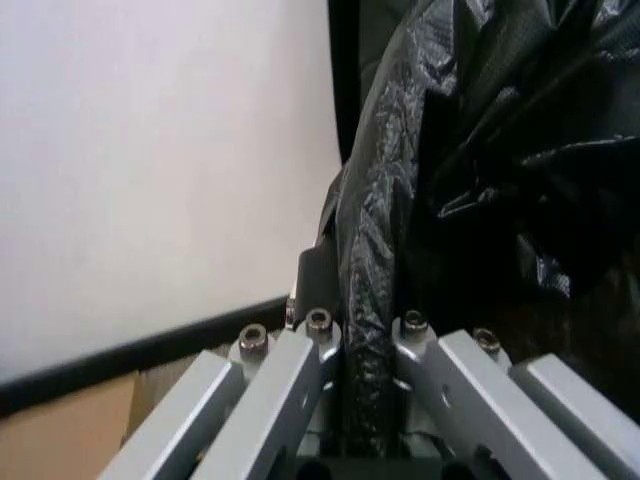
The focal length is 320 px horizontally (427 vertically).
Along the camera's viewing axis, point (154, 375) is 22 inches out.
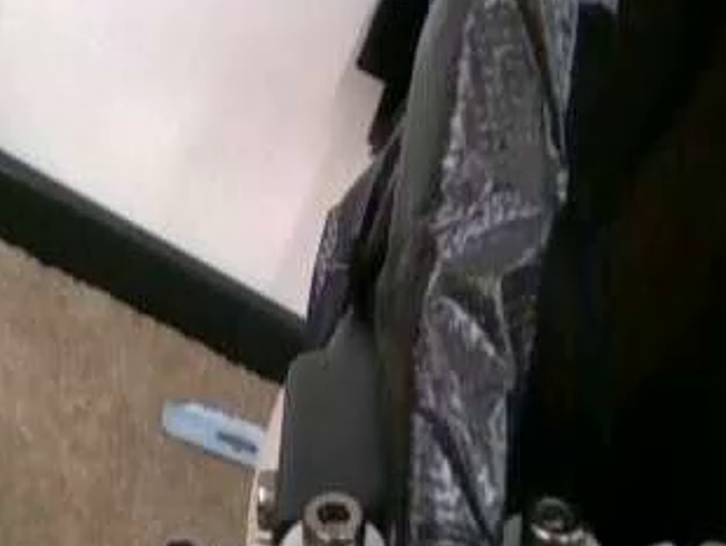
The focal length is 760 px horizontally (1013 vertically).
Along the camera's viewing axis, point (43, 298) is 20 inches out.
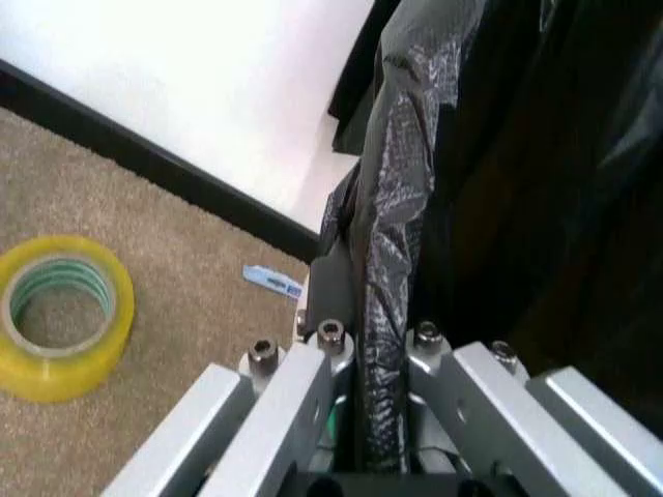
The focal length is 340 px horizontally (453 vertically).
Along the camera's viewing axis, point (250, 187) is 20 inches out.
